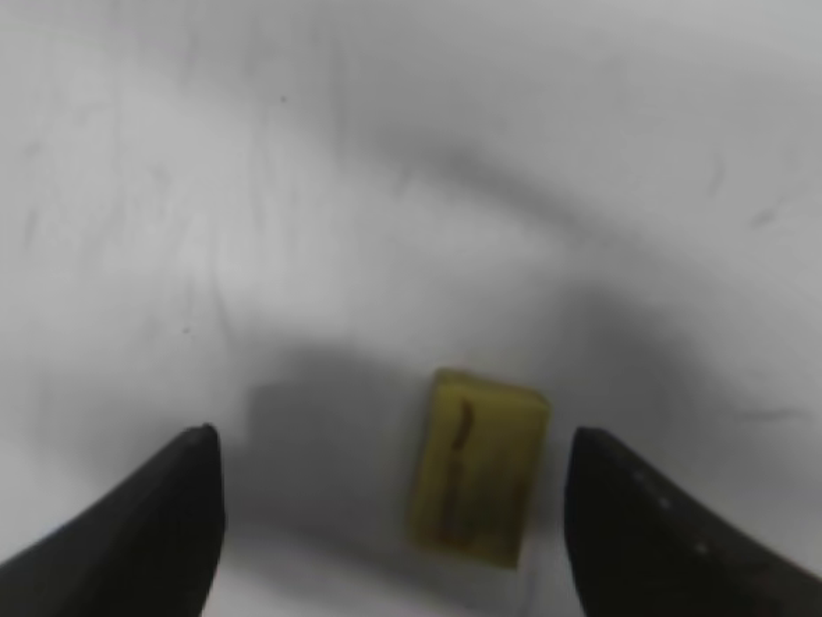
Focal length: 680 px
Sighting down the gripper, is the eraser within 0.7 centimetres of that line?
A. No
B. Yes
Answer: A
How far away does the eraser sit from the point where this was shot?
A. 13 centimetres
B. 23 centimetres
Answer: A
